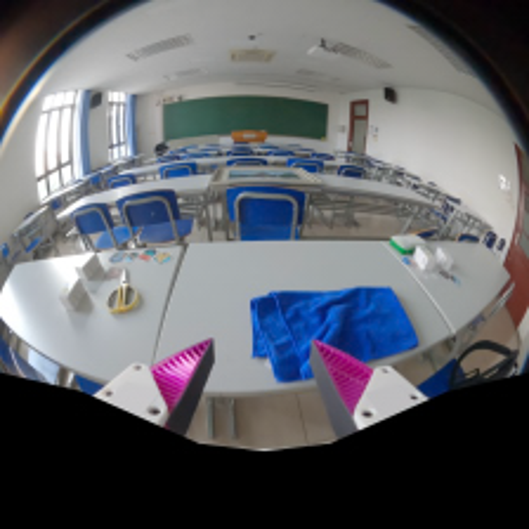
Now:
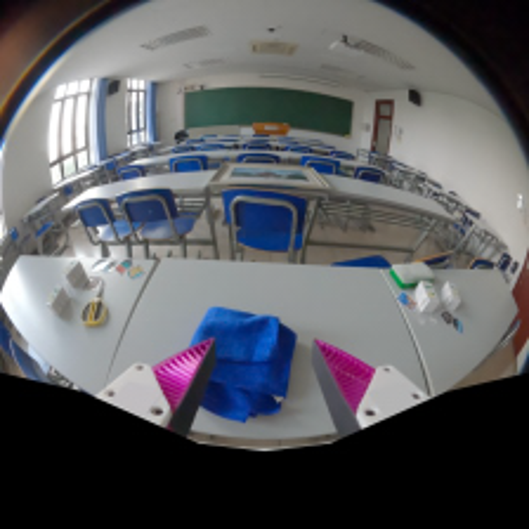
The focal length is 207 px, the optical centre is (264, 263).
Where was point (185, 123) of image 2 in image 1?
[164, 136]
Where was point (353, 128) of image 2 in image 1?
[328, 131]
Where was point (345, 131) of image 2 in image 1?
[322, 134]
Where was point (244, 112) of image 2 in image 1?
[222, 121]
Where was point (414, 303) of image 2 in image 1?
[415, 263]
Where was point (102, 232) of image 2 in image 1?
[99, 240]
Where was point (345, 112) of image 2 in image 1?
[321, 115]
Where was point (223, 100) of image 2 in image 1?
[201, 110]
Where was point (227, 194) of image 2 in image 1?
[232, 192]
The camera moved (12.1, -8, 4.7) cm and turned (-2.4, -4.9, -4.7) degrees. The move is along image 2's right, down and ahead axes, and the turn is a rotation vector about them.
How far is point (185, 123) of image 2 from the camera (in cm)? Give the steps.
Match in image 1: (164, 136)
Lens distortion: too large to triangulate
Depth ≈ 511.3 cm
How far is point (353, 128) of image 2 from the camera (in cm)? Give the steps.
Match in image 1: (328, 131)
Lens distortion: too large to triangulate
Depth ≈ 545.1 cm
